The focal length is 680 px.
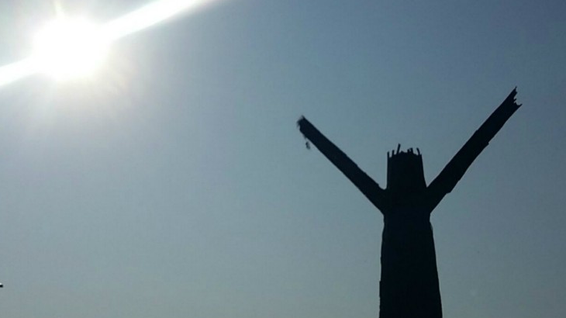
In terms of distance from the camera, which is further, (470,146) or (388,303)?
(470,146)

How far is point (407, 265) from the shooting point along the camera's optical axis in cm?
2642

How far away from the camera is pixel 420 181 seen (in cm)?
2886

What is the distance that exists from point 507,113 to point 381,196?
7684mm

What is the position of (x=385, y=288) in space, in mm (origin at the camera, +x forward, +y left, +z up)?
(26848, -4056, -5095)

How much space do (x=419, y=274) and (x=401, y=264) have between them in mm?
801

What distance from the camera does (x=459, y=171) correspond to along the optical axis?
1197 inches

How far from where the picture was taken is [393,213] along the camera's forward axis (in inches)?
1109

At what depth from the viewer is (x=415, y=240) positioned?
27046mm

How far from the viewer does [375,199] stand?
30006 millimetres

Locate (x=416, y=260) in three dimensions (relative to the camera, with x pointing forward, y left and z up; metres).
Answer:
(26.54, -5.21, -3.94)

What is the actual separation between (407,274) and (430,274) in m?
0.96

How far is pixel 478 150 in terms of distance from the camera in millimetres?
31256

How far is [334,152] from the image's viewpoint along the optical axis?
33.3 meters

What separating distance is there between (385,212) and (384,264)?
2478 mm

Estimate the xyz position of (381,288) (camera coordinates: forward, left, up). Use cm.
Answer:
(2717, -395, -516)

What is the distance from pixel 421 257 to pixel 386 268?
1472 millimetres

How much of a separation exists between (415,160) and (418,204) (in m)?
2.23

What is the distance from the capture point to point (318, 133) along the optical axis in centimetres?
3446

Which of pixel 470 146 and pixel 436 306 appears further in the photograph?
pixel 470 146
